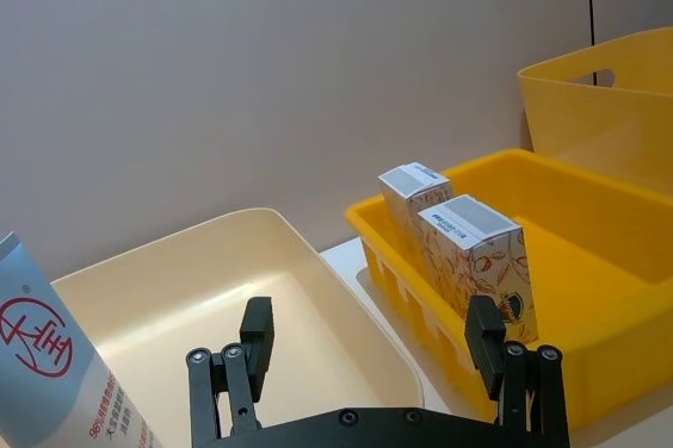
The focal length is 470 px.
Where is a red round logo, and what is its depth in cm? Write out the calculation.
Location: (36, 337)
Endpoints: (5, 303), (69, 367)
Span in pixels = sqrt((69 - 5)^2 + (367 - 303)^2) = 91 px
Physical span ≈ 3.8 cm
Depth = focal length * physical span / span in pixels = 470 * 3.8 / 91 = 19.6 cm
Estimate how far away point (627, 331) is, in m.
0.21
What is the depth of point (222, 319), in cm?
43.9
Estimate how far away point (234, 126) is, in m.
0.45
